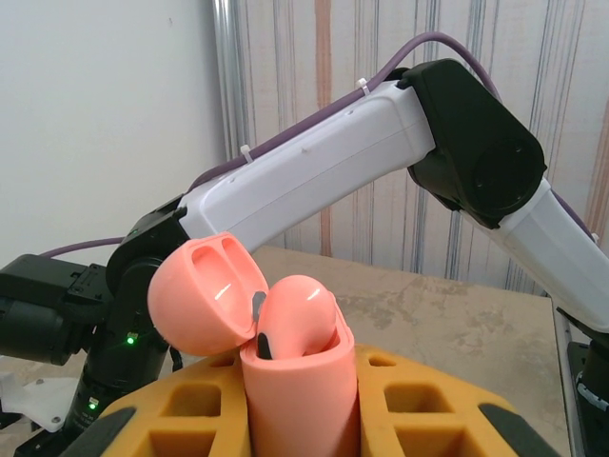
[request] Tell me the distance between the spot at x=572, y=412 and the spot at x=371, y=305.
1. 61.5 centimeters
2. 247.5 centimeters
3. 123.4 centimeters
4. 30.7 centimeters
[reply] 4
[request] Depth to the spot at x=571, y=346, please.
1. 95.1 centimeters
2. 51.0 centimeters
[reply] 2
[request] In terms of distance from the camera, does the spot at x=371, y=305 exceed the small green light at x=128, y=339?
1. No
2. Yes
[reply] 2
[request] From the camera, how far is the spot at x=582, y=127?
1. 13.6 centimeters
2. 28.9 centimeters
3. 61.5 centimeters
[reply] 3
